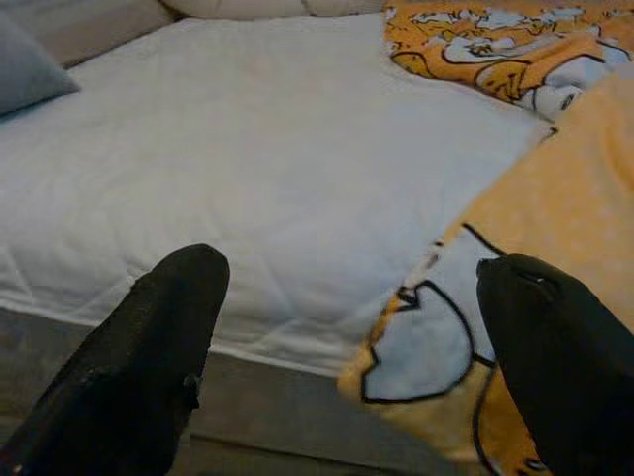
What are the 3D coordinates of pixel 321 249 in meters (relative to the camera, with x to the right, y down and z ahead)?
(0.002, 0.011, 0.414)

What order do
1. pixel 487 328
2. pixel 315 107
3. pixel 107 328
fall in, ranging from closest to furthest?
pixel 107 328 → pixel 487 328 → pixel 315 107

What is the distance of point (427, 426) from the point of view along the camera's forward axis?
375 mm

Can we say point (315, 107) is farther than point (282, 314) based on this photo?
Yes

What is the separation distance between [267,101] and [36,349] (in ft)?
1.64

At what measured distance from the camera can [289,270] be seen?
0.41 m

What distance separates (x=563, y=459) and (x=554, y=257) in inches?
12.86

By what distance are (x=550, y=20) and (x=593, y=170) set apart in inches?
33.64

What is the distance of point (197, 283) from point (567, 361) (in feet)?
0.23

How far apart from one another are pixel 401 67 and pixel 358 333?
617 millimetres

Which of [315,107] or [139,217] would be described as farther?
[315,107]

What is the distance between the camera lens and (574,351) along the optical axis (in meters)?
0.07

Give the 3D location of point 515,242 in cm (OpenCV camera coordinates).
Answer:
(18.0, 0.3, 37.1)

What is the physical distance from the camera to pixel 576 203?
1.244 feet

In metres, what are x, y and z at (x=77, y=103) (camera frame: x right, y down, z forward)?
(-0.448, -0.251, 0.747)

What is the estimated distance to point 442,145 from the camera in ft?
1.80

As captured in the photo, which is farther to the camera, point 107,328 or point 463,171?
point 463,171

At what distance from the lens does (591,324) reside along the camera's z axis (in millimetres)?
67

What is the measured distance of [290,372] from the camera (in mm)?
419

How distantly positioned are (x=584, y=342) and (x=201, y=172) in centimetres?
51.0

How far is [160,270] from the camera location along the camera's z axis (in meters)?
0.08

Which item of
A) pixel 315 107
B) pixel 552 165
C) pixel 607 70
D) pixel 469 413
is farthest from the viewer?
pixel 315 107

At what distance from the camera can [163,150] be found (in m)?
0.57
